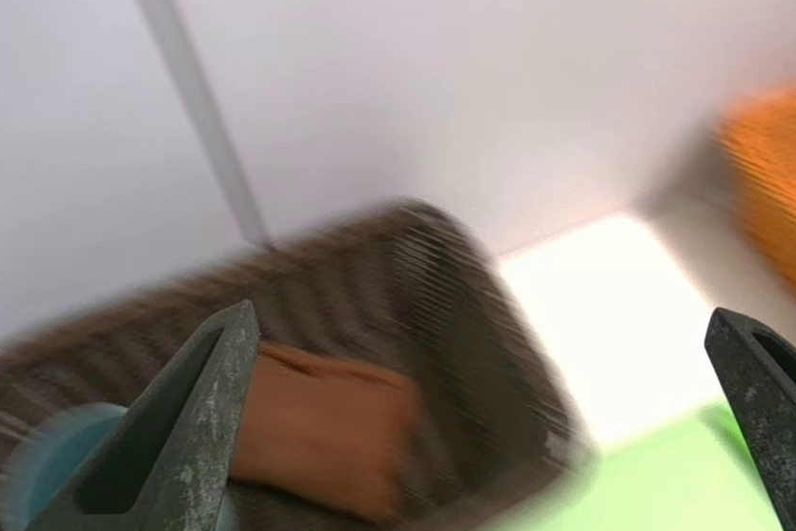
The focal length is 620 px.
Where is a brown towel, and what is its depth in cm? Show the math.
Position in the image: (330, 409)
Edge pixels: (312, 499), (344, 360)
Size in the image = sqrt((344 - 312)**2 + (499 - 360)**2) = 143 px
Physical size ~ 8.0 cm
Distance from the camera = focal length * physical size / size in the image = 620 * 8.0 / 143 = 34.7 cm
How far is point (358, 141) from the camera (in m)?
0.337
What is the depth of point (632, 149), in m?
0.446
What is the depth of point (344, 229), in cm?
37.2
